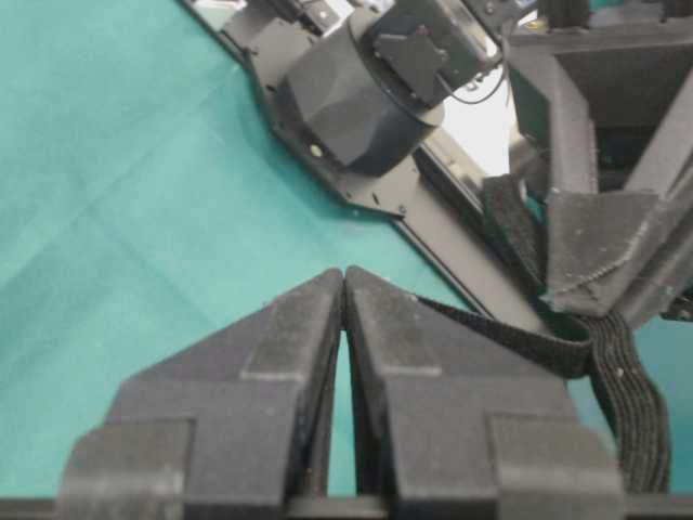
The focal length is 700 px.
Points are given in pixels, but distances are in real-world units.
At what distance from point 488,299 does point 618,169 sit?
1.665ft

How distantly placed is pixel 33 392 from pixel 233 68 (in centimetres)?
52.9

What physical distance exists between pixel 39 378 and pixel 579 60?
157mm

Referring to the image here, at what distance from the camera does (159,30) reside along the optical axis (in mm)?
529

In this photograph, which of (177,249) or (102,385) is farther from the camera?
(177,249)

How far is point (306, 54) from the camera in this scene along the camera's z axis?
23.62 inches

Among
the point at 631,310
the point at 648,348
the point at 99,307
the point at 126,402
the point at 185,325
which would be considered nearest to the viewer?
the point at 126,402

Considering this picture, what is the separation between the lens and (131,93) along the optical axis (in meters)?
0.470

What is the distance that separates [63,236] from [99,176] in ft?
0.180

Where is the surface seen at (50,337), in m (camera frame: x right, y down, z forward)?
(-0.140, 0.033, 0.337)

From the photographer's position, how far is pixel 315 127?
58.2 cm

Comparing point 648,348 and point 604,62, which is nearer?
point 604,62

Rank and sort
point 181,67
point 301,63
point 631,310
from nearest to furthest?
point 631,310
point 181,67
point 301,63

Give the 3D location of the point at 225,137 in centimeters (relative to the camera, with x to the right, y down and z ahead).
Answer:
(-8.6, -9.8, 52.3)

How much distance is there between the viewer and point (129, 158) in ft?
1.437

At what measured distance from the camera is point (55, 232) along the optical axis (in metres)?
0.370

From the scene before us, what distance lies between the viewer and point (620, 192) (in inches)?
6.32

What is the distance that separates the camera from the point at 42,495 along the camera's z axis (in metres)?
0.077

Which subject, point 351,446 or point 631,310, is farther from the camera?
point 351,446

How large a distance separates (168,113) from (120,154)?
6.7 cm

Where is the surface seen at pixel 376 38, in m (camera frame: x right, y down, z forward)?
(0.028, -0.188, 0.572)

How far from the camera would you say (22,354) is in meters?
0.322

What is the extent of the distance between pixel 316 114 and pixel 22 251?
0.963ft
